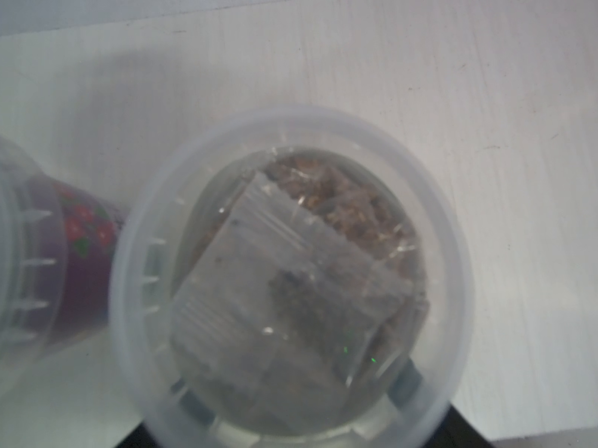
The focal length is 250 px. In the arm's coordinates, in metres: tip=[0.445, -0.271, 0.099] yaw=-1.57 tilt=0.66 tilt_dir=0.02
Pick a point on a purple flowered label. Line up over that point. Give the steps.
Purple flowered label: pixel (82, 252)
Where the gripper would land: (308, 353)
Gap right in the picture ≈ -0.064 m
Gap up in the picture ≈ 0.037 m
Picture right, in the arm's axes = (cos(yaw), sin(yaw)) = (cos(-1.57), sin(-1.57)) = (0.001, -1.000)
Picture up, in the arm's axes = (-sin(yaw), cos(yaw)) = (1.000, 0.001)
Move = gap right × picture right + gap up × picture up = -0.064 × (0.001, -1.000) + 0.037 × (1.000, 0.001) = (0.037, 0.064) m
Target = tip + move = (0.445, -0.271) + (0.037, 0.064) = (0.482, -0.207) m
Length of the move = √(0.037² + 0.064²) = 0.074 m
Lined up before the move (within 0.02 m)? 0.074 ≥ 0.02, so no
